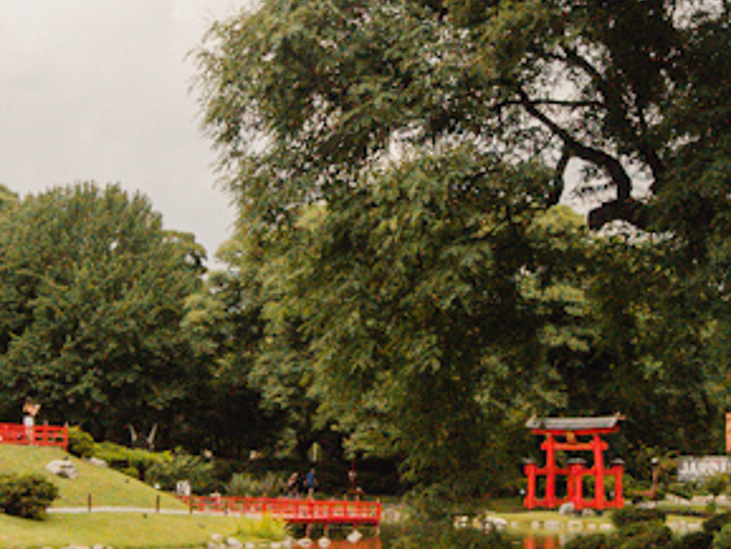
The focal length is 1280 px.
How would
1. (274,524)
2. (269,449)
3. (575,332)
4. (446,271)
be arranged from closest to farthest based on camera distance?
(446,271), (274,524), (575,332), (269,449)

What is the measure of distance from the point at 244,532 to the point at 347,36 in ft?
80.4

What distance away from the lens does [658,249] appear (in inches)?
506

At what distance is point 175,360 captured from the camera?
5127 cm

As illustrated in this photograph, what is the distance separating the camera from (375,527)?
1583 inches

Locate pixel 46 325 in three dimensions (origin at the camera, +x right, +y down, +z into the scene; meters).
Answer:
(-12.43, 1.98, 49.24)

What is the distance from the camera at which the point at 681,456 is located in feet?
159

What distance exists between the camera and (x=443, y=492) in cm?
1364

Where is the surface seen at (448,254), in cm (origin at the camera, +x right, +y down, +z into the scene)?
(73, -18, 1132)

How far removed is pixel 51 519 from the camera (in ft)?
100

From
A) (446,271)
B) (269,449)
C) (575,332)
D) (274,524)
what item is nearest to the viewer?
(446,271)

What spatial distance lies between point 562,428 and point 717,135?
32438 mm

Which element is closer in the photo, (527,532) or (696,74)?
(696,74)

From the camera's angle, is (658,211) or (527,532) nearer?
(658,211)

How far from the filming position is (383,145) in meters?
12.2

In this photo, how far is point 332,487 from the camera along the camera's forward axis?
172 ft

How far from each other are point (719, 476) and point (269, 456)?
68.0ft

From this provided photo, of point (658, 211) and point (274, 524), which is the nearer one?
point (658, 211)

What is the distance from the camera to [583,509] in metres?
42.4

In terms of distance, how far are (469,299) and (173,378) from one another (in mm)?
40884

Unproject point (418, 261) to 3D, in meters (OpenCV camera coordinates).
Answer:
(0.48, -0.11, 11.70)

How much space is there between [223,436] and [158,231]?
9.51 meters

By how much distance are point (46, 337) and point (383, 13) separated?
39635mm
